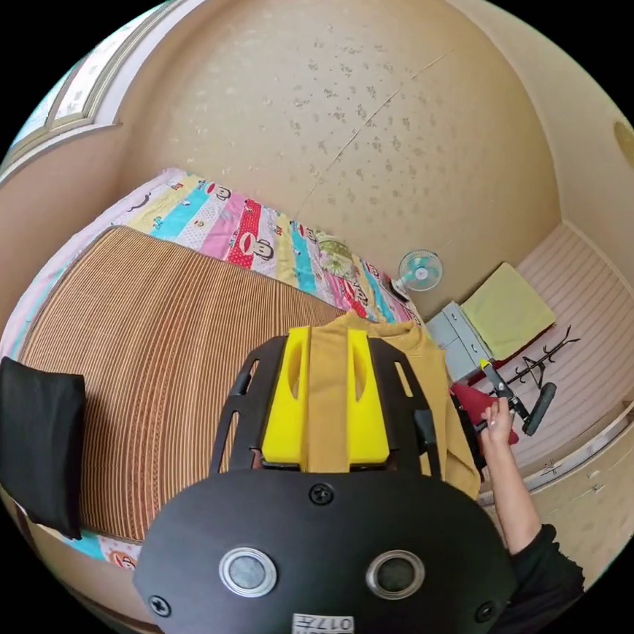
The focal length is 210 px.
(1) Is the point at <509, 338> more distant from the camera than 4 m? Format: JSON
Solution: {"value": false}
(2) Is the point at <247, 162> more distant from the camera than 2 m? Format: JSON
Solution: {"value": false}
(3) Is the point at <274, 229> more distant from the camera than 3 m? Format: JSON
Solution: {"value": false}
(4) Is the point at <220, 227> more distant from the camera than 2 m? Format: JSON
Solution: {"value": false}
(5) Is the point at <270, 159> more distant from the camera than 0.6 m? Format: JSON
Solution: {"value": true}
